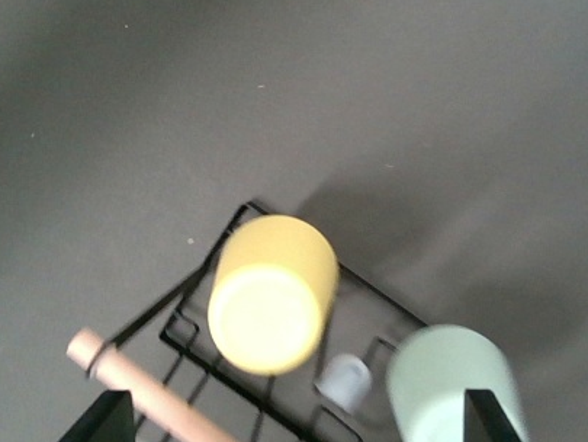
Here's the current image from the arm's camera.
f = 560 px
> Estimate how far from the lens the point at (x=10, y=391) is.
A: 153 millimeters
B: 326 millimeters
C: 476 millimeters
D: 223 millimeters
C
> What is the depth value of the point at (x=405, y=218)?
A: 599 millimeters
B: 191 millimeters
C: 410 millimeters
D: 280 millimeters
C
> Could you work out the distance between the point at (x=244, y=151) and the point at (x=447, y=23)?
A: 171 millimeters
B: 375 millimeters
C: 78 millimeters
A
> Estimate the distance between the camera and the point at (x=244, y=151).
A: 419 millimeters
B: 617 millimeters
A
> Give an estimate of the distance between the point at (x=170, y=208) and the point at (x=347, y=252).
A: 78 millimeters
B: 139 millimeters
B
